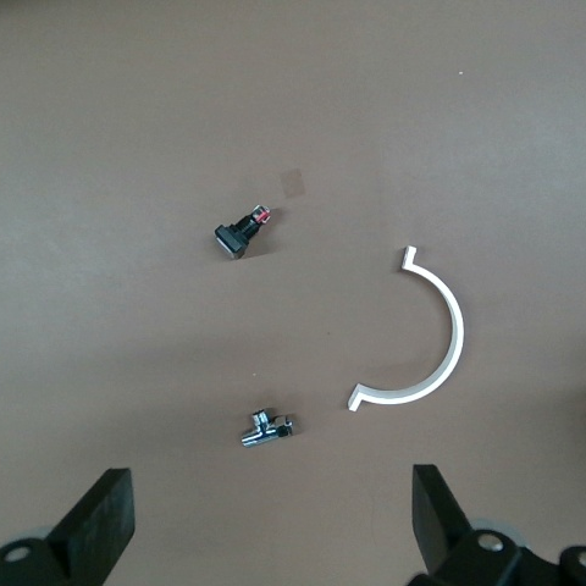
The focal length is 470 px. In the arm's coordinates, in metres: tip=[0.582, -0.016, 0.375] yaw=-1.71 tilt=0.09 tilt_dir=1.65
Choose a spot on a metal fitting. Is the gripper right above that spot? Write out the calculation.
Metal fitting: at (267, 430)
Spot straight below the gripper: (326, 316)
Error right in the picture ≈ -0.069 m
Error up in the picture ≈ -0.129 m
Picture right, in the arm's axes = (cos(yaw), sin(yaw)) = (cos(-1.71), sin(-1.71)) = (-0.139, -0.990)
Picture up, in the arm's axes = (-sin(yaw), cos(yaw)) = (0.990, -0.139)
Move = error right · picture right + error up · picture up = -0.069 · (-0.139, -0.990) + (-0.129) · (0.990, -0.139) = (-0.118, 0.086) m
Target = tip + move = (0.582, -0.016) + (-0.118, 0.086) = (0.464, 0.070) m
Distance to move = √((-0.118)² + 0.086²) = 0.146 m
Lined up (within 0.02 m)? 0.146 ≥ 0.02, so no
